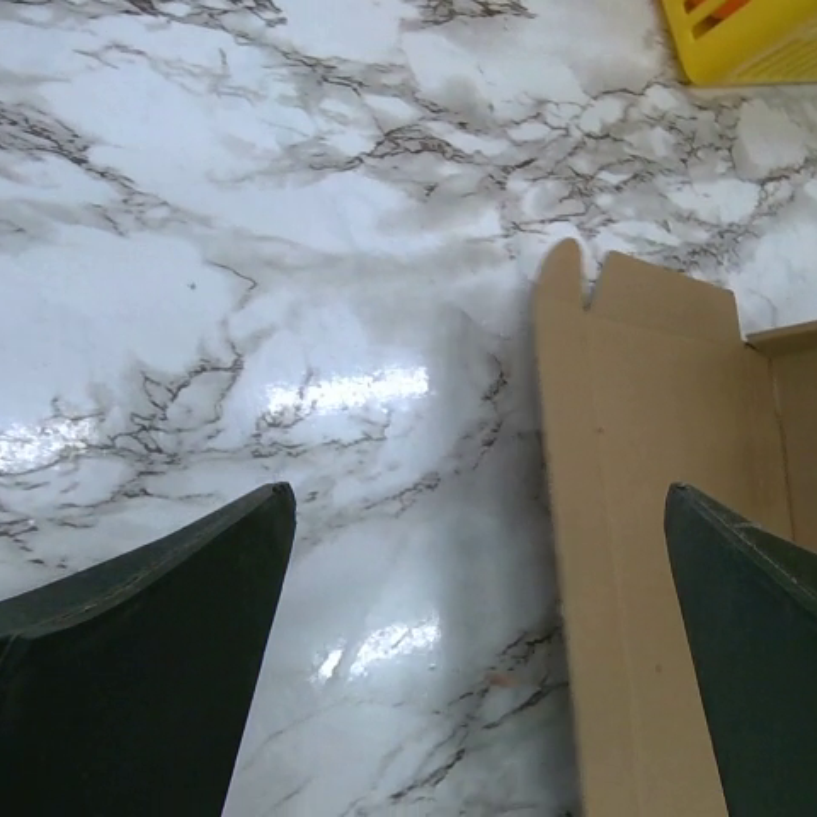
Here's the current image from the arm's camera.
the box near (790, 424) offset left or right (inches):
5.9 right
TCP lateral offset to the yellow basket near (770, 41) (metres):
0.132 right
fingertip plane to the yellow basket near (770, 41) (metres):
0.254
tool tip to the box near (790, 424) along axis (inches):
5.1
